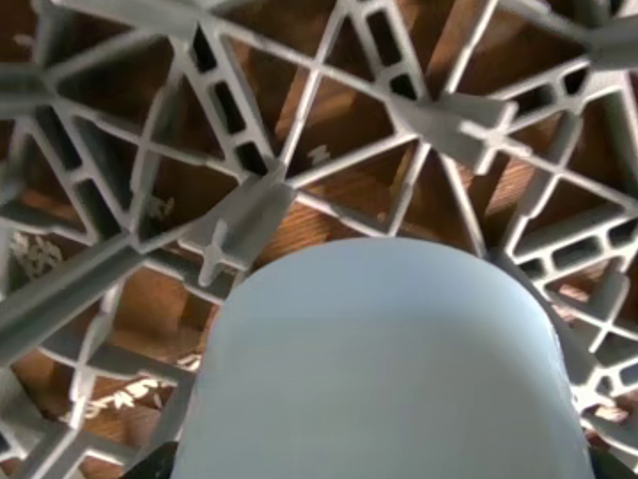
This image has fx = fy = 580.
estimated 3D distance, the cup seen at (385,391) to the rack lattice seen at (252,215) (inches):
2.8
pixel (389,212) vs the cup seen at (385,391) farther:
pixel (389,212)
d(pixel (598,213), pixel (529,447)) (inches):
5.1
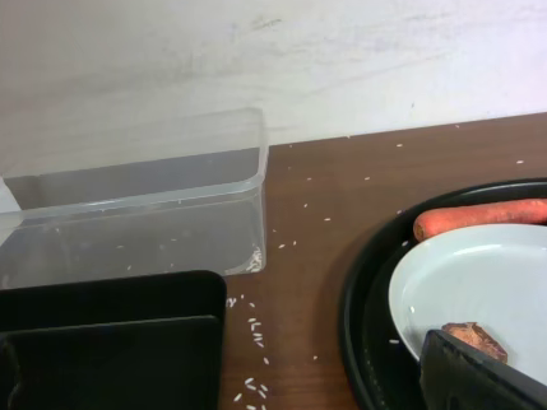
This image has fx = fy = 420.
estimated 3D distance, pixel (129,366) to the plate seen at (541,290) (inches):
11.9
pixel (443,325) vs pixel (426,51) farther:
pixel (426,51)
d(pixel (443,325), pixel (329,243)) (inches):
5.0
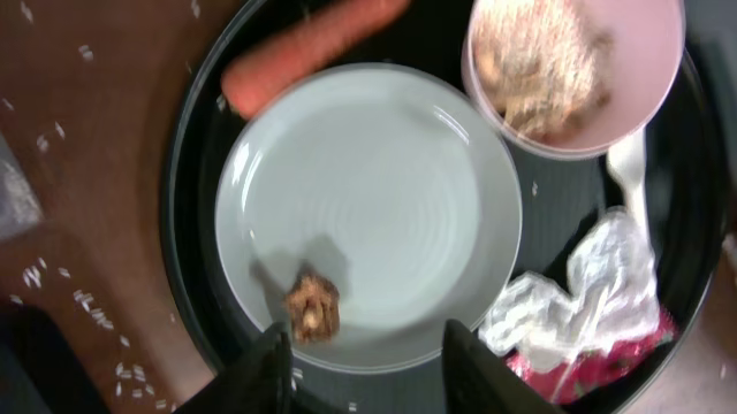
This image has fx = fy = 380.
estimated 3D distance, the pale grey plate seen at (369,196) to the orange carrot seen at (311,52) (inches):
3.7
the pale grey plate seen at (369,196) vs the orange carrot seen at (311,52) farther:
pale grey plate
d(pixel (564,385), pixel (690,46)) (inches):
9.6
